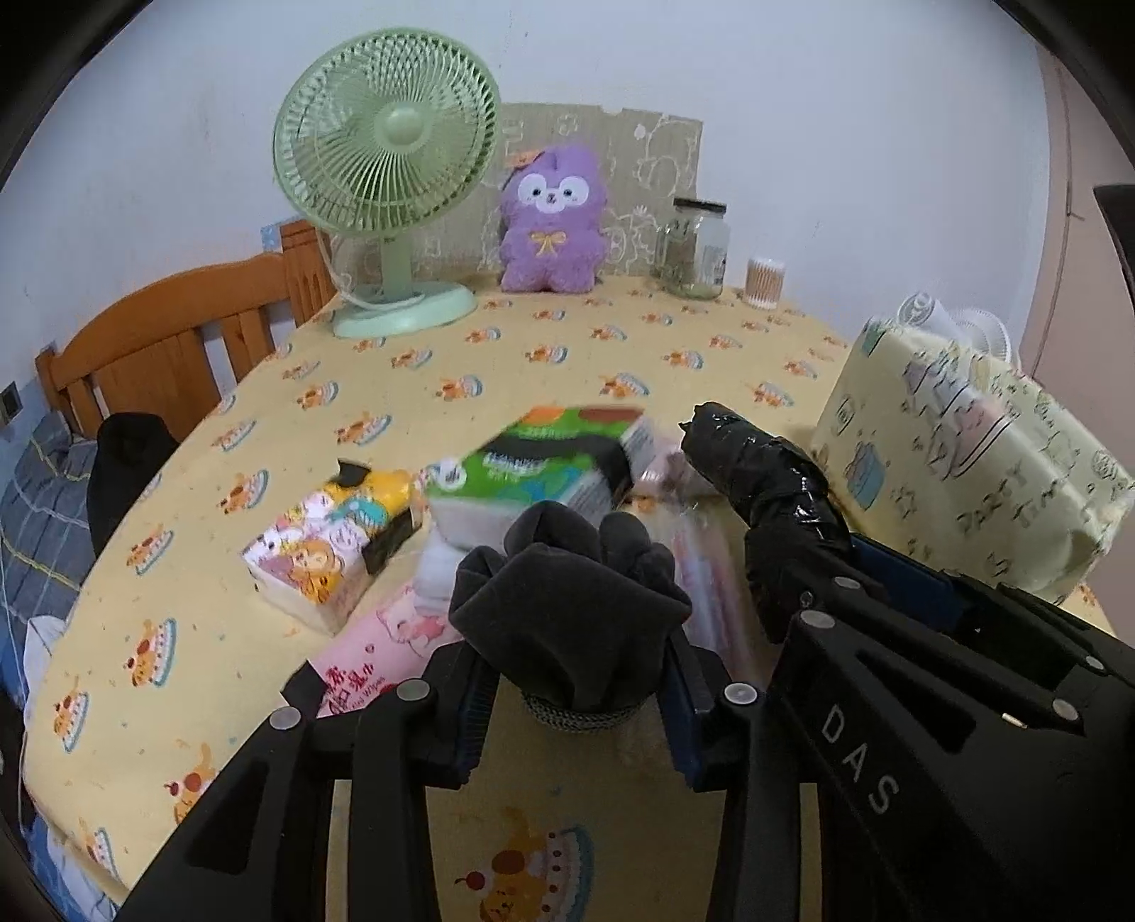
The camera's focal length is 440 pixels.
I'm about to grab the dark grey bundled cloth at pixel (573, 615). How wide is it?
1.9 inches.
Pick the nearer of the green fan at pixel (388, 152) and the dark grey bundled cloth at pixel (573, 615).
The dark grey bundled cloth.
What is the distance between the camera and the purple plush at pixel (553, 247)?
18.9 inches.
